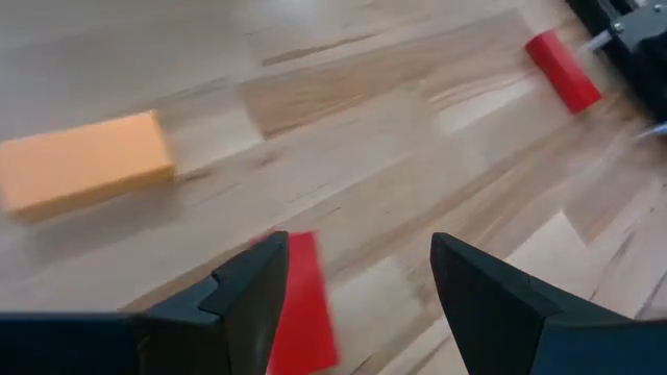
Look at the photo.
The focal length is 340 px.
Would the lens need a longer focus distance for the orange block located at (68, 168) than for the red block located at (549, 53)?
No.

To find the orange block located at (68, 168) in a copy of this photo rotated 180 degrees, should you look on the right or left?
Right.

Could the gripper sweep through the whole left half of the photo and hit the orange block located at (68, 168)?
Yes.

